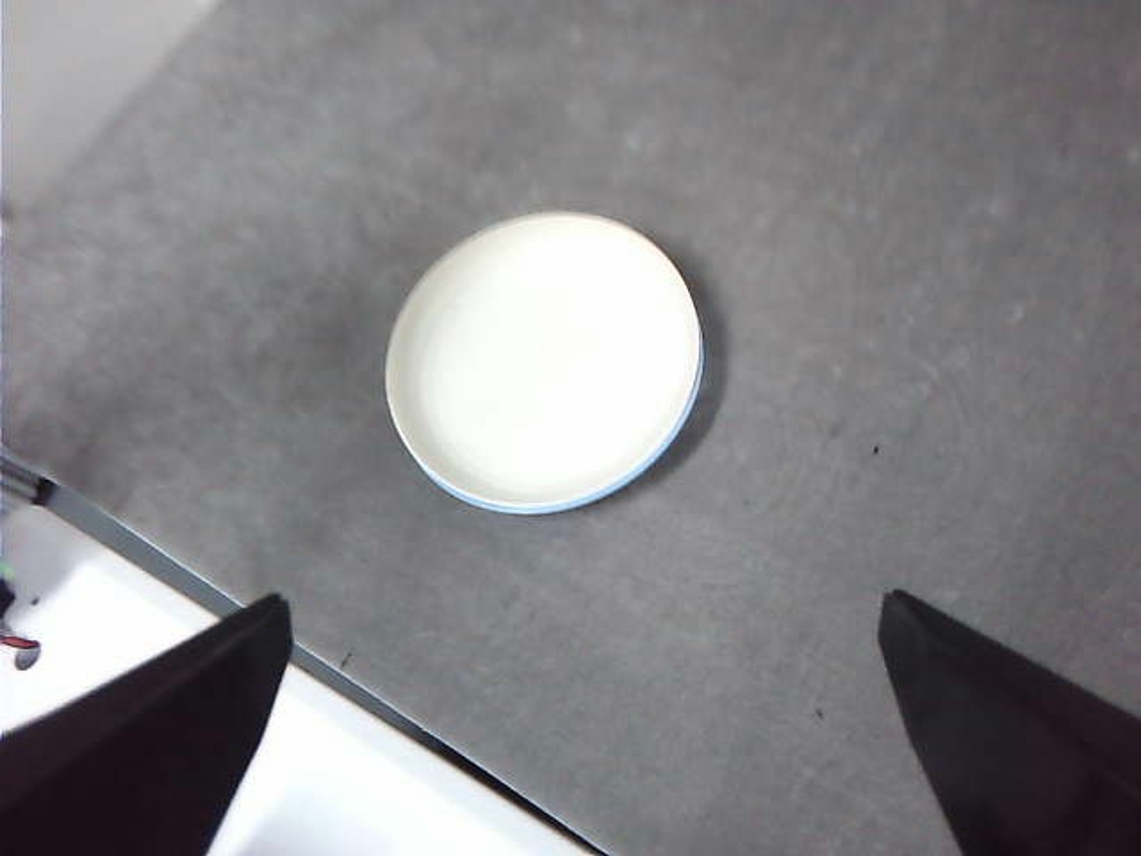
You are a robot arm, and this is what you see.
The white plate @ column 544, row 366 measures 0.202 m across.
